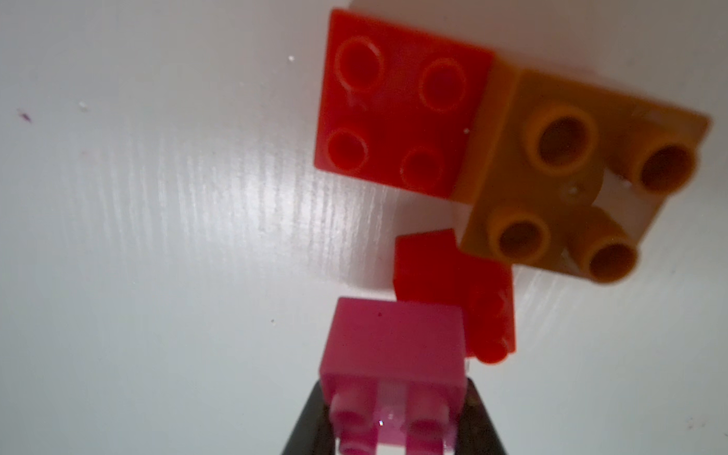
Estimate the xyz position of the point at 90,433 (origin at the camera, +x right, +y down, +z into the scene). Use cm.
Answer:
(-11.5, 8.1, 16.2)

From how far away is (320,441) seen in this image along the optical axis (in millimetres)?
78

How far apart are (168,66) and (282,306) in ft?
0.241

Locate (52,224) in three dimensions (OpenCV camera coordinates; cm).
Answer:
(-9.2, -0.1, 11.1)

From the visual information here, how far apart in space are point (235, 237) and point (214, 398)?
73 millimetres

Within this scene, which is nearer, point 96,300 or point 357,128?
point 357,128

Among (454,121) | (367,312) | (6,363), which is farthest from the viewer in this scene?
(6,363)

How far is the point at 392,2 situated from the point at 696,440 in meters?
0.199

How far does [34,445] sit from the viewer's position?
167 millimetres

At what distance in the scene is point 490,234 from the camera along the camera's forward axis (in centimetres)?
5.9

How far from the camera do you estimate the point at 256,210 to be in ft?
0.344

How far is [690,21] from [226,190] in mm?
123

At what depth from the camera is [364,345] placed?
8.3 centimetres

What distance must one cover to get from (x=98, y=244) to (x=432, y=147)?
107 millimetres

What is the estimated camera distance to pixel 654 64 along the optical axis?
0.078 metres

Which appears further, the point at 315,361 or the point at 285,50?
the point at 315,361

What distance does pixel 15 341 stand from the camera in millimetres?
136

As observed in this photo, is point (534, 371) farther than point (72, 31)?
Yes

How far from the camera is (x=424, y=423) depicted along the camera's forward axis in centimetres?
7.7

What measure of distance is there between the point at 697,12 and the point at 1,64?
165 mm

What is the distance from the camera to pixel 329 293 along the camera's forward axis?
0.386ft

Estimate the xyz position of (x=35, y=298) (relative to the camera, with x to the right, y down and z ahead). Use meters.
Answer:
(-0.108, 0.021, 0.126)

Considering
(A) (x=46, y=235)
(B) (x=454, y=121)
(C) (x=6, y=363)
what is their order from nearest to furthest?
(B) (x=454, y=121), (A) (x=46, y=235), (C) (x=6, y=363)
